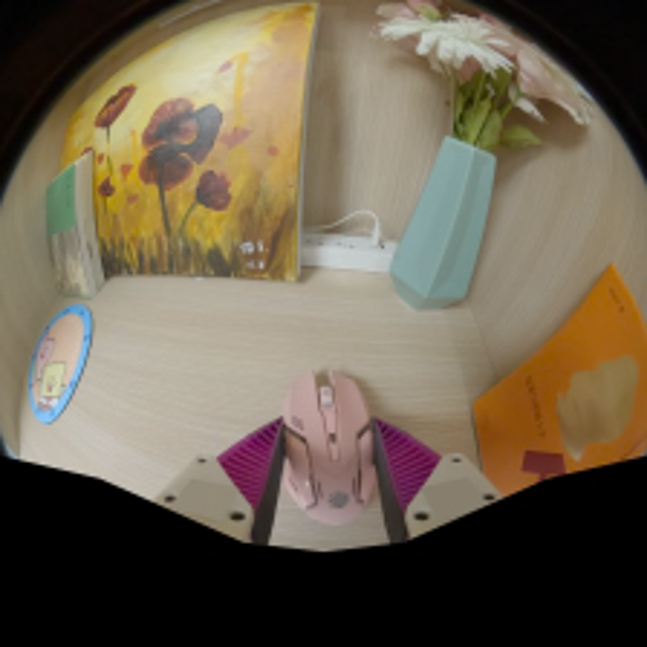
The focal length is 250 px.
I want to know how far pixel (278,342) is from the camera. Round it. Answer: It's roughly 0.25 m from the lens.
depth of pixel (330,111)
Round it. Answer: The depth is 0.23 m.
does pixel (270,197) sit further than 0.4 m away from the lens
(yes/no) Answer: No
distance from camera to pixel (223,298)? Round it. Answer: Pixel (223,298) sits about 0.28 m away.
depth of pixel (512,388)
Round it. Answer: Looks like 0.16 m.
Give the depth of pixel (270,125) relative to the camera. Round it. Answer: 0.19 m from the camera.
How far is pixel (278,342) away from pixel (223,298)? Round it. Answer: It comes to 0.09 m.
